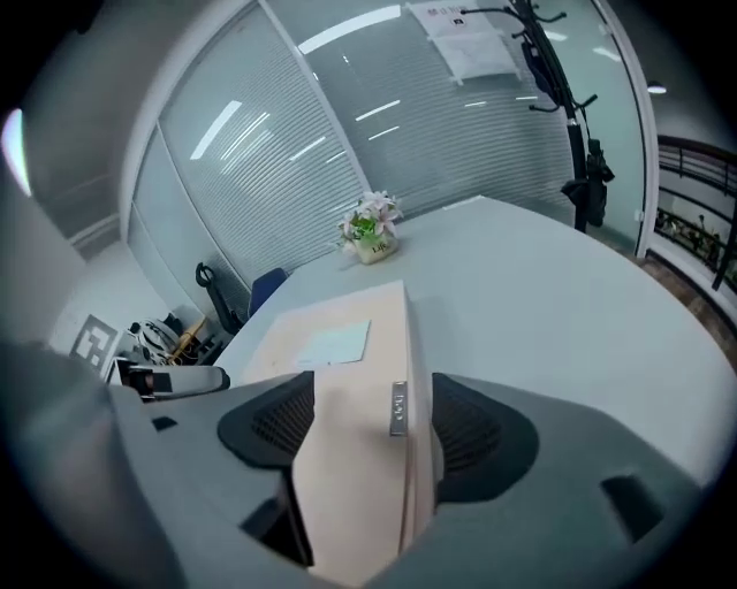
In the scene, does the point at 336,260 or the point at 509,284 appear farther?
the point at 336,260

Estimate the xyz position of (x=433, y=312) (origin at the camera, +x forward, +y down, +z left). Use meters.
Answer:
(0.237, 0.033, -0.089)

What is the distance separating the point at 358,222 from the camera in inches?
16.07

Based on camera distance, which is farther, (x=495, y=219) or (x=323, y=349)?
(x=495, y=219)

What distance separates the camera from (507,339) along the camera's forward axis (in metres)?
0.15

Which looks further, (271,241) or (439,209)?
(271,241)

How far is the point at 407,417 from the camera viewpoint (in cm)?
9.8

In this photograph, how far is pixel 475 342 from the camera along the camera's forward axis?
0.560ft

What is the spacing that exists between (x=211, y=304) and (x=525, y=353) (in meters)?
2.09

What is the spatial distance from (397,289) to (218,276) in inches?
59.09

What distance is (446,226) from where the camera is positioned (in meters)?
0.48

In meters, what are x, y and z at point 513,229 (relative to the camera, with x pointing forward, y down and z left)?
(0.307, -0.131, -0.312)

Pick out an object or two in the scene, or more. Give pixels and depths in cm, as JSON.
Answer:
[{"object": "small metal clasp", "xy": [399, 408], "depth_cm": 10.4}]

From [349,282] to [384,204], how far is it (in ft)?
0.69

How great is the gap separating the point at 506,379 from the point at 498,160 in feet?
2.76

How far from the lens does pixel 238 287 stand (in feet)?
3.64

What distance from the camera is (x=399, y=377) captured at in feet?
0.41

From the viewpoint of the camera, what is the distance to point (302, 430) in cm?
7.3
